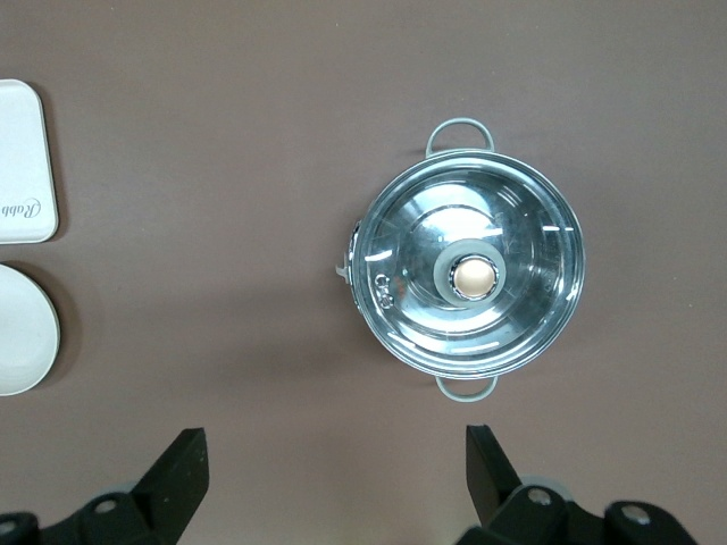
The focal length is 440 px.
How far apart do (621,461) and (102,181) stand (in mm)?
828

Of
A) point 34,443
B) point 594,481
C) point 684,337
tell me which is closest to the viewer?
point 684,337

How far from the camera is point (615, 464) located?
24.10 inches

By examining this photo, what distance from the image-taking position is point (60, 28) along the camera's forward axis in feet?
1.920

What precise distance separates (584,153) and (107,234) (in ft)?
2.158

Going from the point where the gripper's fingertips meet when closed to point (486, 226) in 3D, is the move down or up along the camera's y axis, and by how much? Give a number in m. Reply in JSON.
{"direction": "up", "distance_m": 0.119}

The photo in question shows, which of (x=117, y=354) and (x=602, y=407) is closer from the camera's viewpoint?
(x=602, y=407)

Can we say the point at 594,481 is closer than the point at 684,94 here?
No

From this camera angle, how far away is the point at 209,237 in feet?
2.006

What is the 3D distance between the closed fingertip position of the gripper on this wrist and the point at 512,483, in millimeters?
70

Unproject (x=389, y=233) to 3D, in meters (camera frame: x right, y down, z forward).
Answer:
(0.027, -0.049, 0.530)

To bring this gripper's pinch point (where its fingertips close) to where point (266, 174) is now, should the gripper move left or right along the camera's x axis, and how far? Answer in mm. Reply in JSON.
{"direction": "left", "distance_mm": 124}

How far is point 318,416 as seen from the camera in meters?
0.636

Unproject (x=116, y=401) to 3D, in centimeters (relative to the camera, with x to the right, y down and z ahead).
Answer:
(-37.8, 19.2, 65.8)

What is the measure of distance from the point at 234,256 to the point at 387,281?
234 millimetres

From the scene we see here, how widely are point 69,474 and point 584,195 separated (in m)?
0.862

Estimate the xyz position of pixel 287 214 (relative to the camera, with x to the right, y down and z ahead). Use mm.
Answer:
(-107, -82, 598)

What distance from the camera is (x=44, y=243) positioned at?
2.067 ft

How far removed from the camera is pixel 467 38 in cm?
54.8

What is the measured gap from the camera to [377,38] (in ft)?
1.825

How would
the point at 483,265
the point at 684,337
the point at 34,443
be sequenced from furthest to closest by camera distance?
the point at 34,443
the point at 684,337
the point at 483,265

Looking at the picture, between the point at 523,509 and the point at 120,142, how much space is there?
0.669 meters

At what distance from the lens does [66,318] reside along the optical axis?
0.644 meters

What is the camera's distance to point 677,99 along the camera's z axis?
1.767 ft

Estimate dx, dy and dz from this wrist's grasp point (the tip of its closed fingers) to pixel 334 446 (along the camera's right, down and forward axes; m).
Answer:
(-0.036, 0.193, 0.477)

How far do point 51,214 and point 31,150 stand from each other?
0.090m

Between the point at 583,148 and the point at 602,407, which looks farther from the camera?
the point at 602,407
